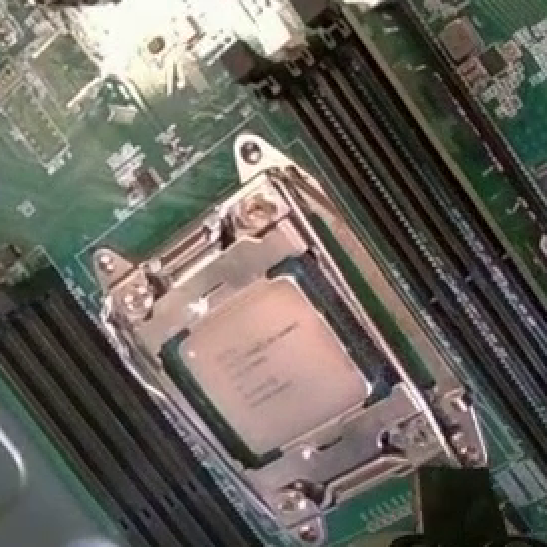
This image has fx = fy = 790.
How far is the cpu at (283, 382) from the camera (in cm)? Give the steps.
Real size ≈ 4.0 cm
Opposite edges: (223, 304), (317, 425)
Size in pixels = √((317 - 223)² + (425 - 304)²) = 153 px
Depth = focal length · real size / size in pixels = 790 · 4.0 / 153 = 20.7 cm
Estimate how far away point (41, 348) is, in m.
0.228
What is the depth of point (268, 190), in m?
0.193
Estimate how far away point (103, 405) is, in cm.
22.9
